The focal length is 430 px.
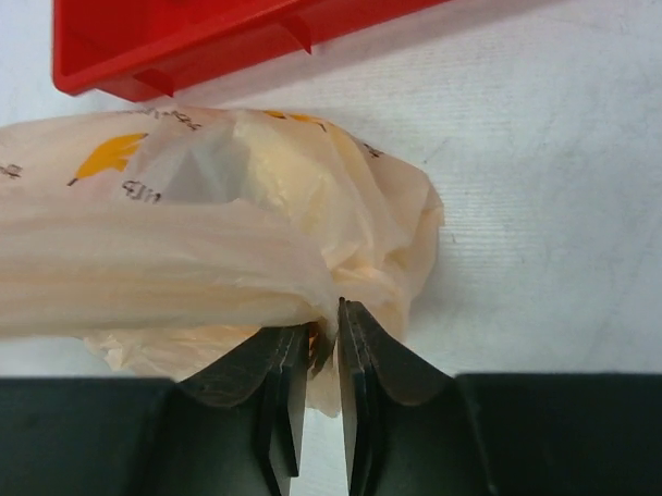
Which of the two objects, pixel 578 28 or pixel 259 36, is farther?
pixel 259 36

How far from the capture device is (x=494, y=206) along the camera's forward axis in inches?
11.12

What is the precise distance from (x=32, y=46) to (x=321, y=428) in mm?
562

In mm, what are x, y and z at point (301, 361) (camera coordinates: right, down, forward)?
(-7, 28, 106)

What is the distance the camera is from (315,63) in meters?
0.35

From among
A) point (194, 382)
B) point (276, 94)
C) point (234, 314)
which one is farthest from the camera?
point (276, 94)

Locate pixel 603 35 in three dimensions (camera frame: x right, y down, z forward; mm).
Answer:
(168, -131, 264)

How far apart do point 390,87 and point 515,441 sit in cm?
31.9

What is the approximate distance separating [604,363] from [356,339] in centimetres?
22.0

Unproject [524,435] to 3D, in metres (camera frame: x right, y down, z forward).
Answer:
(0.014, 0.013, 0.030)

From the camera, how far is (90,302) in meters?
0.10

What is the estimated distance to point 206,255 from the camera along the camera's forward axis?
11.4cm

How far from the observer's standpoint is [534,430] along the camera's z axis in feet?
0.10

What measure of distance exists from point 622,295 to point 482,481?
273mm

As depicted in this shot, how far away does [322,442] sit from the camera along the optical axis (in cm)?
31.9

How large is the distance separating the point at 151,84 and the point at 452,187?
27.0 centimetres

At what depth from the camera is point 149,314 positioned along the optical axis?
109 millimetres

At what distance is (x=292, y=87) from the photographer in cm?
35.4

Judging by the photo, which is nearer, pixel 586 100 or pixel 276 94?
pixel 586 100

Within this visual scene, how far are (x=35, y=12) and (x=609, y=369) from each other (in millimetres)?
694

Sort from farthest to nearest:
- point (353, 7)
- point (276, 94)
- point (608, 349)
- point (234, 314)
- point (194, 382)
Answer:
point (276, 94) → point (353, 7) → point (608, 349) → point (234, 314) → point (194, 382)

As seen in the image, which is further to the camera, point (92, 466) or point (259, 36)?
point (259, 36)

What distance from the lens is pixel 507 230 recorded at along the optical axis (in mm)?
278
